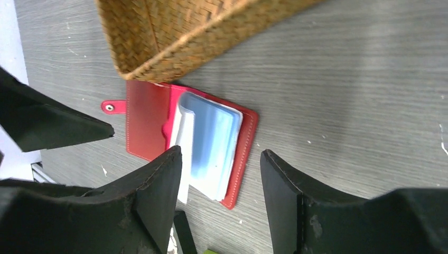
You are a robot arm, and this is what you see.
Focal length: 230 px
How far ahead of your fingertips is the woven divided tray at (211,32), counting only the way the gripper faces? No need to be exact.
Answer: 6 cm.
